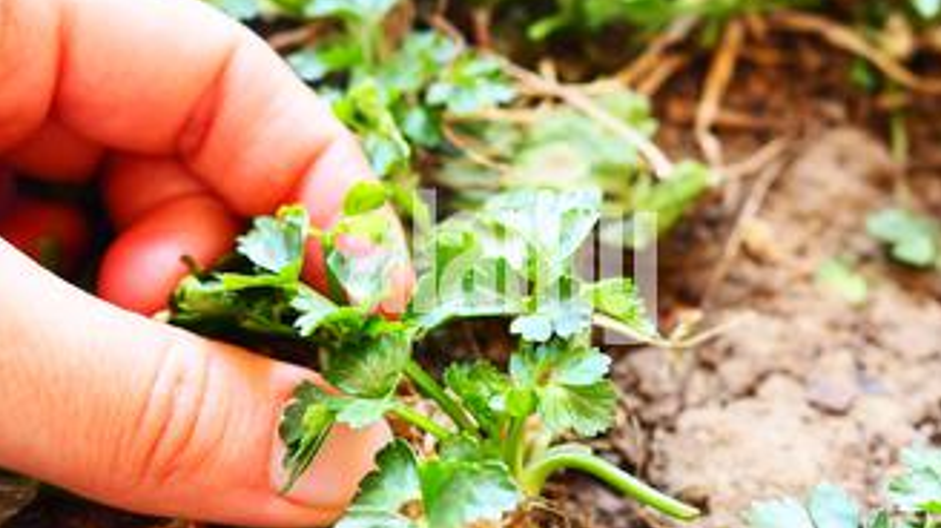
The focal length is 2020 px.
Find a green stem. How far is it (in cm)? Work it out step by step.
Pixel: (606, 477)
Endpoints: (532, 463), (698, 512)
Apparent size = sqrt((698 - 532)^2 + (512 - 463)^2) = 173 px
Physical size: about 2.3 cm
Distance from the camera = focal length * physical size / apparent size = 2020 * 2.3 / 173 = 26.9 cm
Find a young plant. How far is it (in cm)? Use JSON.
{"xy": [454, 408], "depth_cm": 26.0}
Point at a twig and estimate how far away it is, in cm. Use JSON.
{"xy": [870, 53], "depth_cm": 34.3}
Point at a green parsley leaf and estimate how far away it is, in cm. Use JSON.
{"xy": [417, 526], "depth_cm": 23.9}
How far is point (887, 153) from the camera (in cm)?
34.2
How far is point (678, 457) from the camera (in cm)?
29.3
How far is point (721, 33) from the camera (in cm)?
34.3
